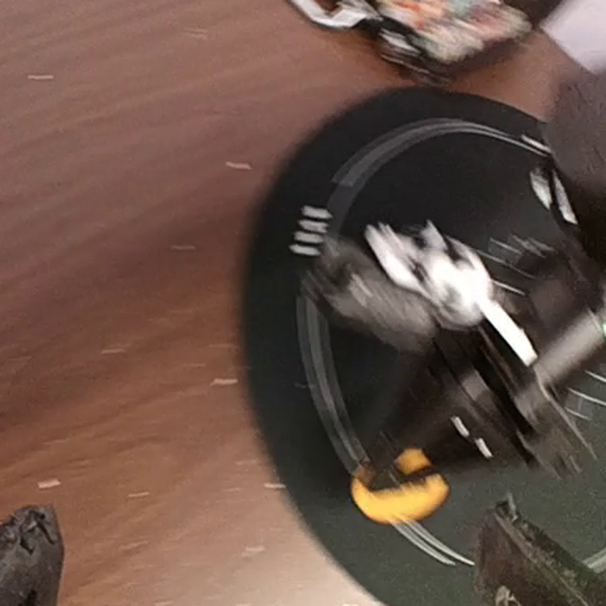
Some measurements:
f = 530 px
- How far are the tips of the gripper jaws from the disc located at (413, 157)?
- around 38.1 centimetres
